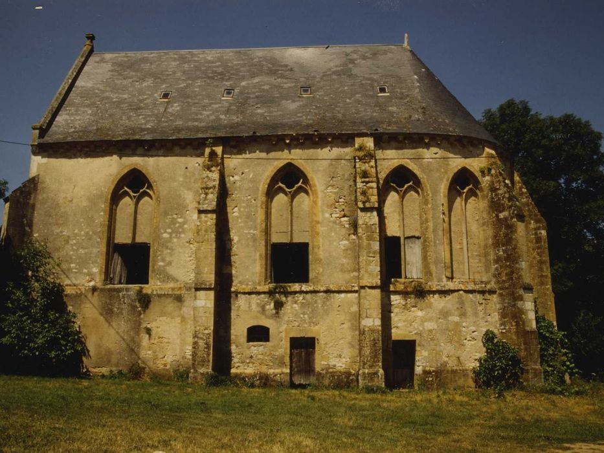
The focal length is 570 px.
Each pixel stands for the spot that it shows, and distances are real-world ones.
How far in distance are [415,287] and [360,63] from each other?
10505mm

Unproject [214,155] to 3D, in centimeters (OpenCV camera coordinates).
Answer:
(-300, -244, 1947)

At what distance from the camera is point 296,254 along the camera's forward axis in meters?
19.9

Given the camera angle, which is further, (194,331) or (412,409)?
(194,331)

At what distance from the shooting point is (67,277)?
63.6 ft

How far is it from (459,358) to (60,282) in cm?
1360

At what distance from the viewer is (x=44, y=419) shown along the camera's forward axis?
10.4 m

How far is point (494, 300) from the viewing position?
18.7m

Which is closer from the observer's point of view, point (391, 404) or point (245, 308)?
point (391, 404)

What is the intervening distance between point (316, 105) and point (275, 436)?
1358cm

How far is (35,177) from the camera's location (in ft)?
65.7

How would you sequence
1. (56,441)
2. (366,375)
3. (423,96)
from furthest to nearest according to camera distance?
(423,96) → (366,375) → (56,441)

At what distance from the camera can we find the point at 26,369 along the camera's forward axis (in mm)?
17947

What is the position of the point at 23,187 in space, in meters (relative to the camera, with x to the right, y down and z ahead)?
(-9.72, -1.35, 19.83)

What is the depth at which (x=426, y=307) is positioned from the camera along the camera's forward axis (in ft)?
60.9

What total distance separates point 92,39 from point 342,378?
1895cm

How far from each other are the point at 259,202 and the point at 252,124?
294 centimetres

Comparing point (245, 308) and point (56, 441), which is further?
point (245, 308)

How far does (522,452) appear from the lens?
33.4ft

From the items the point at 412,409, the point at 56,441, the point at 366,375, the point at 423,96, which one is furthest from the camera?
the point at 423,96

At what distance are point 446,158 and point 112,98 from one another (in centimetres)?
1306

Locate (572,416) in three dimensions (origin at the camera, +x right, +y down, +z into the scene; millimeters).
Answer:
(6648, 4667, 13856)

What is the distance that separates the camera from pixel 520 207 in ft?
61.5
